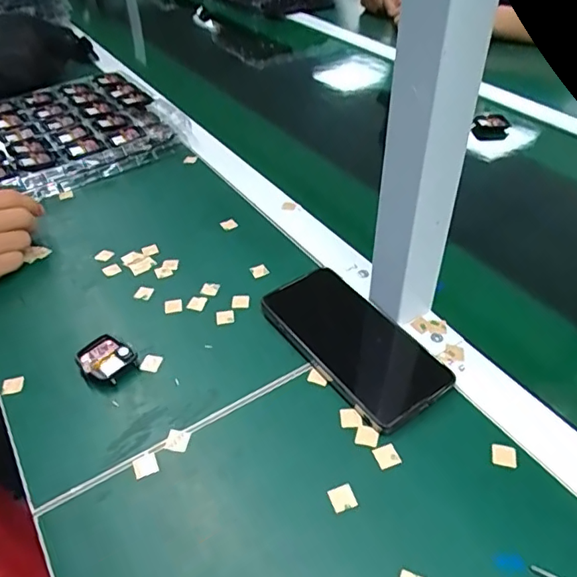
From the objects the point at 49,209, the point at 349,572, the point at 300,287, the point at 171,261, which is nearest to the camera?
the point at 349,572

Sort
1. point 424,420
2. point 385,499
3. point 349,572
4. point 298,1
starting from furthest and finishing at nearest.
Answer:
point 298,1 → point 424,420 → point 385,499 → point 349,572

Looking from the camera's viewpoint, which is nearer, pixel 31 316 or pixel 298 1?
pixel 31 316

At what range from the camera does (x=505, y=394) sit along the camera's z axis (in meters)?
0.41

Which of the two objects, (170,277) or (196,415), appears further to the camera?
(170,277)

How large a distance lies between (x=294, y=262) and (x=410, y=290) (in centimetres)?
12.0

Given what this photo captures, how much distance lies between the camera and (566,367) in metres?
0.89

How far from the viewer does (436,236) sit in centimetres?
40.3

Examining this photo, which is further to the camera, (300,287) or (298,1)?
(298,1)

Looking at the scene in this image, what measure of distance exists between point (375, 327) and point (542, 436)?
6.57 inches

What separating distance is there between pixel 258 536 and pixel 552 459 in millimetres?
204

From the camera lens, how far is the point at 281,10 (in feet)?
4.28

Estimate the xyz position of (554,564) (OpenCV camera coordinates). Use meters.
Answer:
(0.157, 0.163, 0.311)

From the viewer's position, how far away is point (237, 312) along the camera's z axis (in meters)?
0.48

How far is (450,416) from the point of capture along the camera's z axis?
386 mm

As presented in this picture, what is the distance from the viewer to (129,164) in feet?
2.21

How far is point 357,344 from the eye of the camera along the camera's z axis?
0.49 m

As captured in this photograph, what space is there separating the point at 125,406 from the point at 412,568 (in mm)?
232

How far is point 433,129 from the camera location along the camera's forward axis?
13.10 inches

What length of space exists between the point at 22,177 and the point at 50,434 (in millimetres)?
347

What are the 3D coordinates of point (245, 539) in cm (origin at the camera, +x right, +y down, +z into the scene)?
(-2.7, 15.4, 32.4)

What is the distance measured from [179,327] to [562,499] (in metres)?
0.32

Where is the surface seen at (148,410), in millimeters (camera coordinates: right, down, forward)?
(-106, 93, 402)
